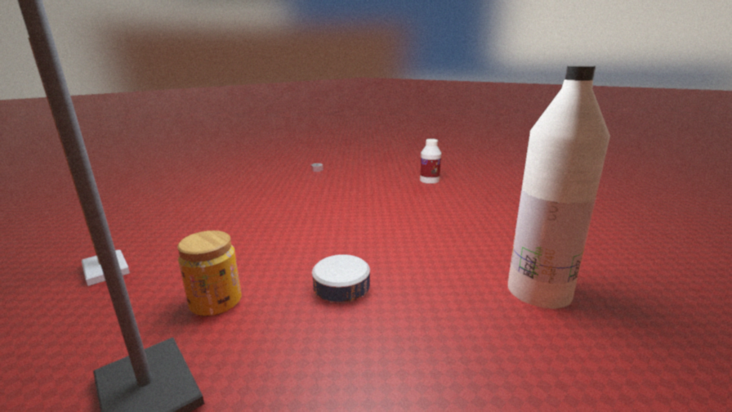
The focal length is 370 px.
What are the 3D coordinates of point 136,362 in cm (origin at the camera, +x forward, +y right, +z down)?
(36.9, -22.7, 15.4)

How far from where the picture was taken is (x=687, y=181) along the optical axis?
3.327 feet

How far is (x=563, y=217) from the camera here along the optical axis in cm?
46.5

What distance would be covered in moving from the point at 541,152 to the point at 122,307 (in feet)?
1.579

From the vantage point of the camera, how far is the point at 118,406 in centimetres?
35.8

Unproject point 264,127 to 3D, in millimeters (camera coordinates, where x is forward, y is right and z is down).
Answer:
(1887, -513, -394)

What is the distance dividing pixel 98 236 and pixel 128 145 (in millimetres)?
1462

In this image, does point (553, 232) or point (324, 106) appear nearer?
point (553, 232)

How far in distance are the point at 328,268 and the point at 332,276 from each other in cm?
2.4

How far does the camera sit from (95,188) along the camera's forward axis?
30.9 cm

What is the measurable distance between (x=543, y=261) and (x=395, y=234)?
301 mm

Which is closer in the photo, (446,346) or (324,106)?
(446,346)

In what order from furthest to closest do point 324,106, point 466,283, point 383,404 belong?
point 324,106, point 466,283, point 383,404

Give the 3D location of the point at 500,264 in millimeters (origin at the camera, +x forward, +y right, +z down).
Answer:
(624, 224, 97)

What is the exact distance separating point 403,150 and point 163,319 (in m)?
1.053

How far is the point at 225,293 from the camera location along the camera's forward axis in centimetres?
50.1

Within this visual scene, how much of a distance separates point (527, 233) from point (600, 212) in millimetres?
446

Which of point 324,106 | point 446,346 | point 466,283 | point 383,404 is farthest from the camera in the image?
point 324,106

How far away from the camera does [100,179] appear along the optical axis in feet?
3.605

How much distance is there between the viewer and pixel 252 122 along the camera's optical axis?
2.063 m

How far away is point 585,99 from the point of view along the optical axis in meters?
0.433

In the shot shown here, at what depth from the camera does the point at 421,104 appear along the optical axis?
2757 millimetres

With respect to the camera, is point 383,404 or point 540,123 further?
point 540,123
